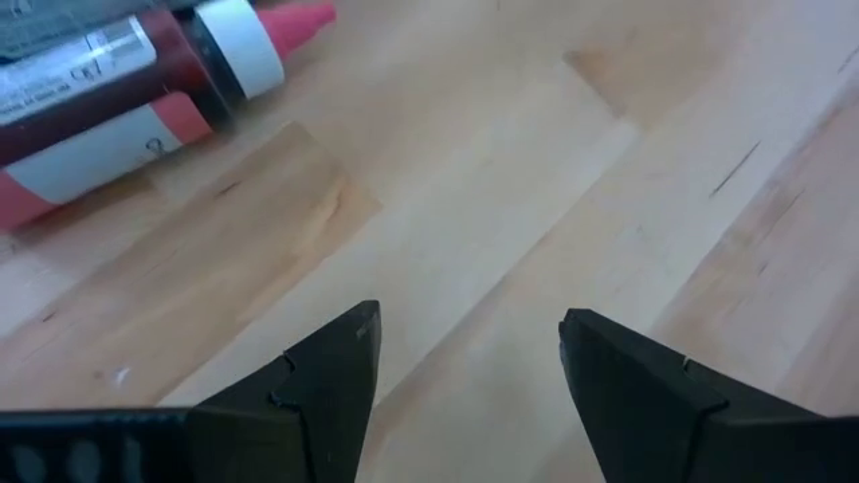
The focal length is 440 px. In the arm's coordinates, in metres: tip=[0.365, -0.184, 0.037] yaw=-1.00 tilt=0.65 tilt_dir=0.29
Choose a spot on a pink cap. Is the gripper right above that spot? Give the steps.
Pink cap: pixel (293, 20)
Going straight down, the gripper lands at: (447, 330)
Gap right in the picture ≈ -0.053 m
Gap up in the picture ≈ 0.092 m
Picture right, in the arm's axes = (cos(yaw), sin(yaw)) = (cos(-1.00), sin(-1.00)) = (0.540, -0.841)
Picture up, in the arm's axes = (-sin(yaw), cos(yaw)) = (0.841, 0.540)
Move = gap right × picture right + gap up × picture up = -0.053 × (0.540, -0.841) + 0.092 × (0.841, 0.540) = (0.049, 0.094) m
Target = tip + move = (0.365, -0.184) + (0.049, 0.094) = (0.414, -0.090) m
Distance to move = √(0.049² + 0.094²) = 0.106 m
Lined up (within 0.02 m)? 0.106 ≥ 0.02, so no
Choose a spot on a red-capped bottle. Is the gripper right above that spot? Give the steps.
Red-capped bottle: pixel (124, 94)
Going straight down, the gripper lands at: (447, 330)
Gap right in the picture ≈ -0.091 m
Gap up in the picture ≈ 0.056 m
Picture right, in the arm's axes = (cos(yaw), sin(yaw)) = (cos(-1.00), sin(-1.00)) = (0.540, -0.841)
Picture up, in the arm's axes = (-sin(yaw), cos(yaw)) = (0.841, 0.540)
Move = gap right × picture right + gap up × picture up = -0.091 × (0.540, -0.841) + 0.056 × (0.841, 0.540) = (-0.002, 0.107) m
Target = tip + move = (0.365, -0.184) + (-0.002, 0.107) = (0.363, -0.077) m
Distance to move = √((-0.002)² + 0.107²) = 0.107 m
Lined up (within 0.02 m)? 0.107 ≥ 0.02, so no
